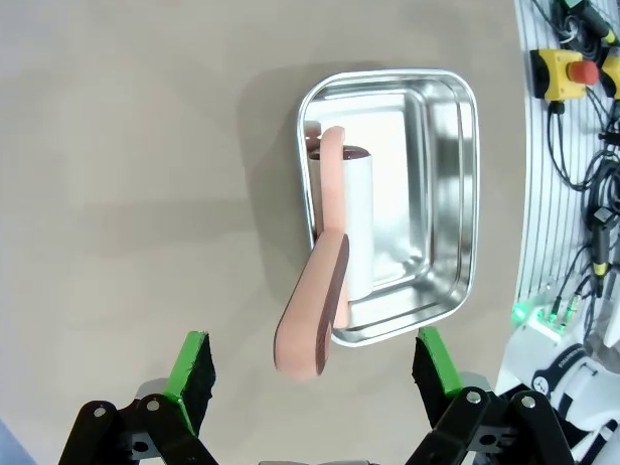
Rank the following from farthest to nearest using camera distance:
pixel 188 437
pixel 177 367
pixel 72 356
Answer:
pixel 72 356 > pixel 177 367 > pixel 188 437

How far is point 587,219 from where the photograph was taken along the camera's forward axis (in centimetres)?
59.0

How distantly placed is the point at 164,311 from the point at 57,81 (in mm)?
188

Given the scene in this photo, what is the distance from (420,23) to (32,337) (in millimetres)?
407

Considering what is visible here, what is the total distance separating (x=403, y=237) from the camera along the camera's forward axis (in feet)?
0.985

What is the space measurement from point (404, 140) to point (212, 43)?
6.24 inches

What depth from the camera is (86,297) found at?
24.1cm

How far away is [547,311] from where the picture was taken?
1.902 feet

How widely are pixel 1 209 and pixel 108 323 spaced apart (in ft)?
0.405

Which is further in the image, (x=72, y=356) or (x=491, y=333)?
(x=491, y=333)

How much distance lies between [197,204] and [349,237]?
10.7 cm

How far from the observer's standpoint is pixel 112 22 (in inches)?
7.49

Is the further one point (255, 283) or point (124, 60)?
point (255, 283)

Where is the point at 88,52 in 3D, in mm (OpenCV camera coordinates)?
(-147, -120, 192)

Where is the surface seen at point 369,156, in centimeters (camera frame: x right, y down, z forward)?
(3.8, -4.8, 22.6)

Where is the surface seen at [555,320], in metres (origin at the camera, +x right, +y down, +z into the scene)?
(0.455, 0.162, 0.560)

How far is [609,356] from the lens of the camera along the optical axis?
2.583 ft

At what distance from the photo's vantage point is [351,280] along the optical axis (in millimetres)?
243

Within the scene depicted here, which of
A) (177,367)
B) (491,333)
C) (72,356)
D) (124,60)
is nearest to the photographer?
(177,367)

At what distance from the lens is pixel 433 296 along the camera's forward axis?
0.942 ft

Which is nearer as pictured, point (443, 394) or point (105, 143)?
point (443, 394)

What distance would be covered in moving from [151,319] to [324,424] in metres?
0.212

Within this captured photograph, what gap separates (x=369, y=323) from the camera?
271mm
